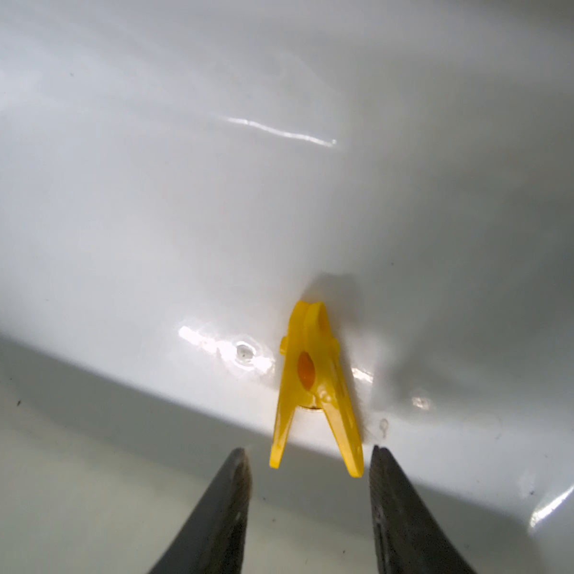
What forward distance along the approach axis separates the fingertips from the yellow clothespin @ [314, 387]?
1.0 centimetres
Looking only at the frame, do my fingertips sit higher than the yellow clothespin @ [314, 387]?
no
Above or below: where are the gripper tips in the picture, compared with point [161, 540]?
above
